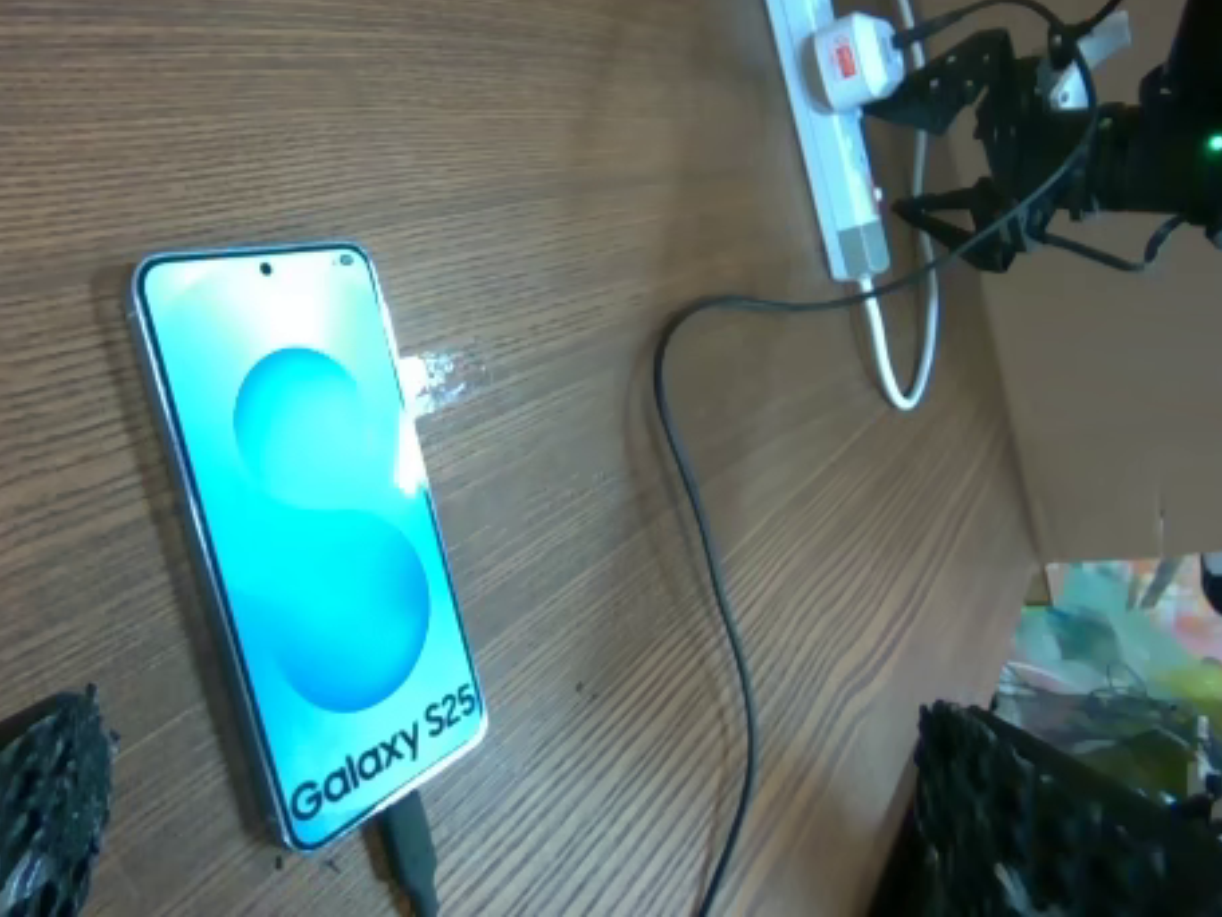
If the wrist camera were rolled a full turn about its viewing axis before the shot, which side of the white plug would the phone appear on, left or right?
Left
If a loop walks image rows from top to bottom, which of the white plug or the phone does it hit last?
The phone
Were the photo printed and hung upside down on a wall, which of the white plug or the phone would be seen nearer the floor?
The white plug
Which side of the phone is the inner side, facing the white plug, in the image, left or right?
Right
